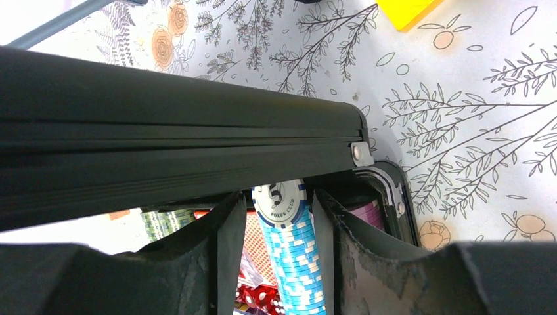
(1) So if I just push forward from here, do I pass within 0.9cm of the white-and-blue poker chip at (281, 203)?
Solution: nope
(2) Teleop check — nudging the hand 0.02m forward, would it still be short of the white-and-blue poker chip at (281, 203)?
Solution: nope
